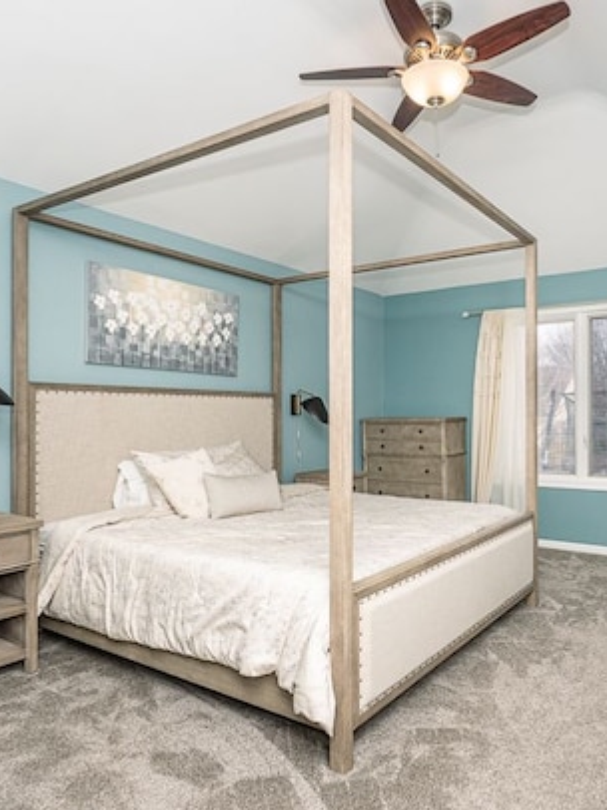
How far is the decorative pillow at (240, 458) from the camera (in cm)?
388.7
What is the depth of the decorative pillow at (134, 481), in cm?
351.0
